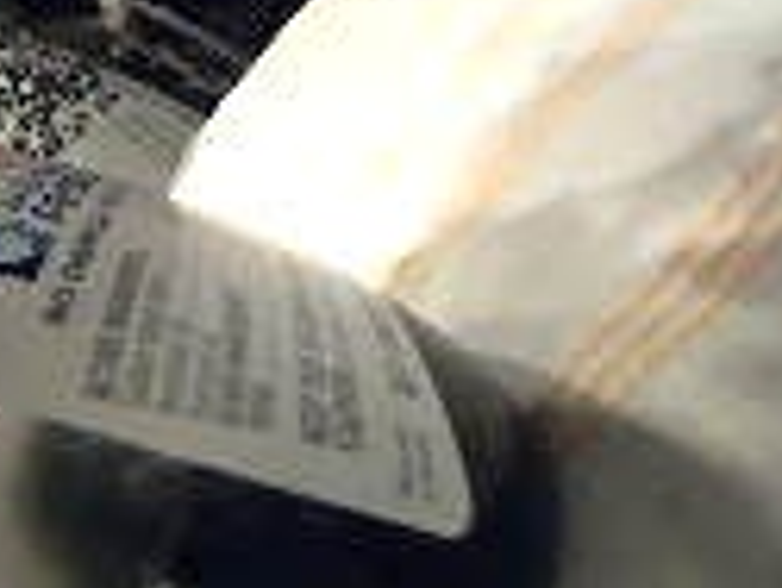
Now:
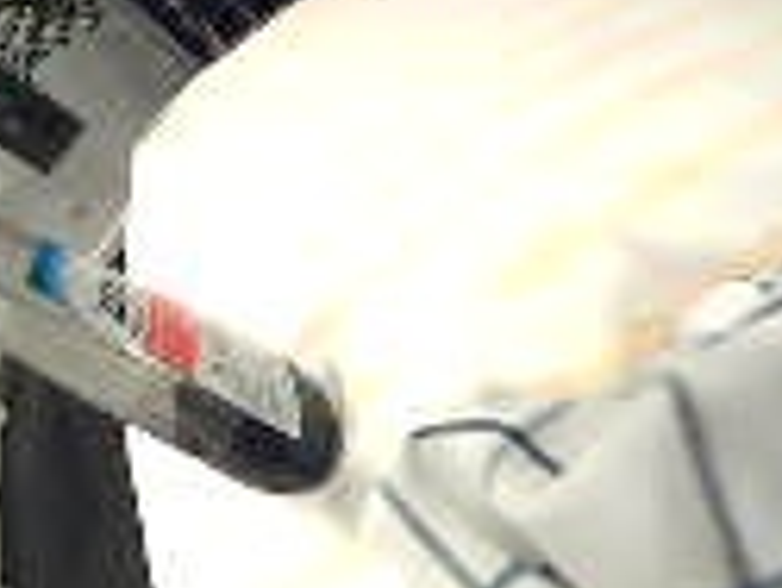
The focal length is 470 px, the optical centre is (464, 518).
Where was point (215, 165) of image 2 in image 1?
[234, 162]
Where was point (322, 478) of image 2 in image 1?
out of view
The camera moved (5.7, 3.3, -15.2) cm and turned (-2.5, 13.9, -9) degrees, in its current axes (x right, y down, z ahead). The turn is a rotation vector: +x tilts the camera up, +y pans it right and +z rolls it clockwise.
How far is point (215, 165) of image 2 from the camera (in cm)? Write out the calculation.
Match in image 1: (234, 162)
Lens distortion: too large to triangulate
Depth by eye ≈ 42.0 cm
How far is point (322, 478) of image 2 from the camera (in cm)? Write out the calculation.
Match in image 1: out of view, so can't triangulate
Depth by eye ≈ 21.9 cm
